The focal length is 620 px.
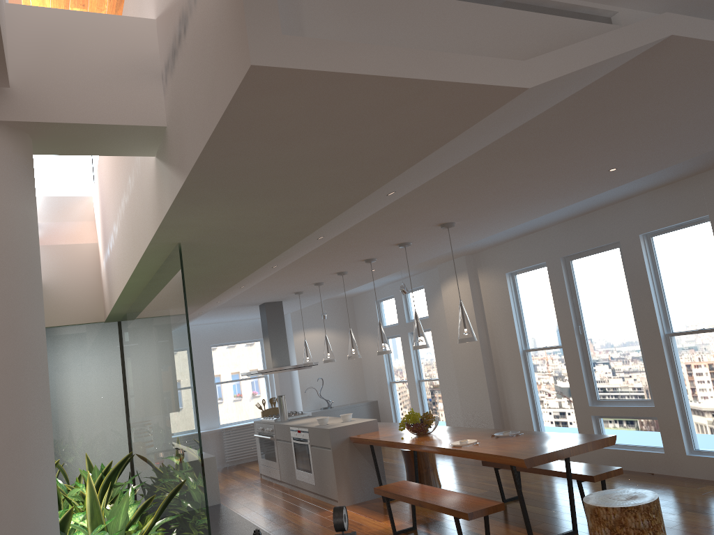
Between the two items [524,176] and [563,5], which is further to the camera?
[524,176]

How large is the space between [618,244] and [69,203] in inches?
227

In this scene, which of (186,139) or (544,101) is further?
(544,101)

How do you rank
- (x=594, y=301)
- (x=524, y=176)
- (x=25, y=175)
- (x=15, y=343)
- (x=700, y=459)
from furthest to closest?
(x=594, y=301) → (x=700, y=459) → (x=524, y=176) → (x=25, y=175) → (x=15, y=343)

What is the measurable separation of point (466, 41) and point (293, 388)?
10.0 metres

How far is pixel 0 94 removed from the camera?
7.49 feet

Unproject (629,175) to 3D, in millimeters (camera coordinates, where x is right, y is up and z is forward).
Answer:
(1925, 648, 4371)

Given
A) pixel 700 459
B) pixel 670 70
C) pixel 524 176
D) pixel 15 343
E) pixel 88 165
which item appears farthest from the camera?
pixel 88 165

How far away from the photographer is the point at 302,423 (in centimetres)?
775

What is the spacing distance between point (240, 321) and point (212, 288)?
658cm

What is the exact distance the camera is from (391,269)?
7.41 metres

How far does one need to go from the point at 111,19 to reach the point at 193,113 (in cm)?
79

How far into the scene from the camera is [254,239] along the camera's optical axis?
3444 mm

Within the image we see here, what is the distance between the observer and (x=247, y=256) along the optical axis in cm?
392

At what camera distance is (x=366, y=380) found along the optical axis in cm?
1167

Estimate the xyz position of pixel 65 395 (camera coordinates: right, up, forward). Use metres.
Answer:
(-2.86, -1.26, 6.08)

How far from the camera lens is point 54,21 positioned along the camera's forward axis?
2417mm

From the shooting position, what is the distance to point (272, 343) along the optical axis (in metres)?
8.92

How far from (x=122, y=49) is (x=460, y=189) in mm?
2287

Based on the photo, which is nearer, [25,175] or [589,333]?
[25,175]

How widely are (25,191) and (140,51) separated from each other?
730mm

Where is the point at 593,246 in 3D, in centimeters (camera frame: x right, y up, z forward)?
(253, 22, 661)

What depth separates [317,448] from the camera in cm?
704
